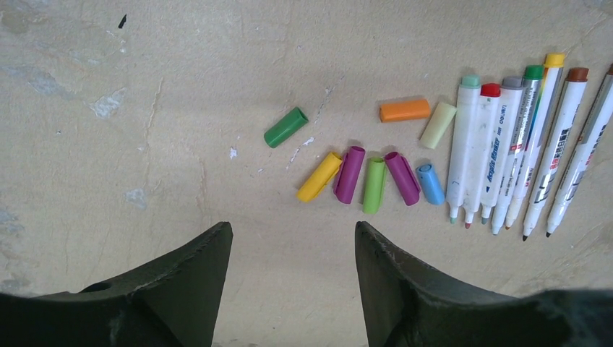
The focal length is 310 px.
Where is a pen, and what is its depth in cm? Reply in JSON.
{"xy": [575, 83], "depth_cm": 19.4}
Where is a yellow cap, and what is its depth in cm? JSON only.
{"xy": [326, 170], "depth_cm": 21.8}
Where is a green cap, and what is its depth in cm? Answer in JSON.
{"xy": [292, 122], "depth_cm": 20.3}
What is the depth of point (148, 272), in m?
0.084
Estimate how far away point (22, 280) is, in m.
0.269
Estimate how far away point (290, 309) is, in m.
0.291
